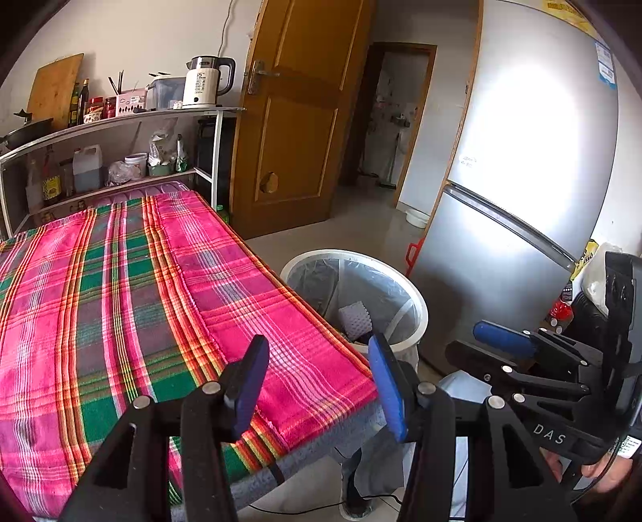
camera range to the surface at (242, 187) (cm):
115
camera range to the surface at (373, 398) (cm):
18
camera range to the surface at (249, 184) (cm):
117
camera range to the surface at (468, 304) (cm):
66
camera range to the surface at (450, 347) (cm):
14
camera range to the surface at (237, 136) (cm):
96
